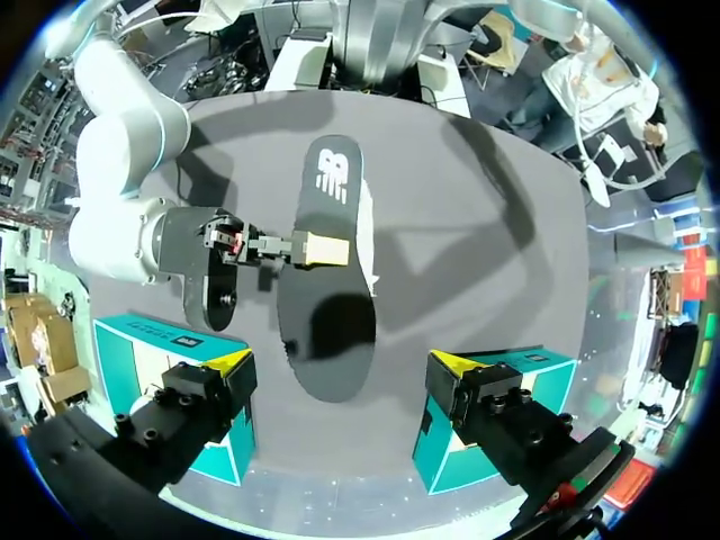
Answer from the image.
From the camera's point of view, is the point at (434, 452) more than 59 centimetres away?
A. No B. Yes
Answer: A
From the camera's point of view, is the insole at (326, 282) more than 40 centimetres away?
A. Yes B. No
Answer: B
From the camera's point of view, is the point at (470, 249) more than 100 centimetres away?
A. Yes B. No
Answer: B
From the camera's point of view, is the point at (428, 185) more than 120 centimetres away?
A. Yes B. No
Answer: B
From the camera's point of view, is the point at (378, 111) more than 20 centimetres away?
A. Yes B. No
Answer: A
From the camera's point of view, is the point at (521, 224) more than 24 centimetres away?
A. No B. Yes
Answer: B
